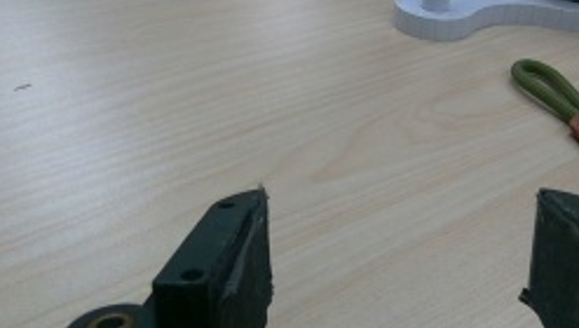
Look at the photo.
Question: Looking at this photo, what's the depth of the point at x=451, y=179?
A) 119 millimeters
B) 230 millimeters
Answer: B

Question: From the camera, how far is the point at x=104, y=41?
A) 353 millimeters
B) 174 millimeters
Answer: A

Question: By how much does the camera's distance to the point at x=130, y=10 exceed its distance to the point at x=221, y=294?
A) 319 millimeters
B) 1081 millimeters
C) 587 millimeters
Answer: A

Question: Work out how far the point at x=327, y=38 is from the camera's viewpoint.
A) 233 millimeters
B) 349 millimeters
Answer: B

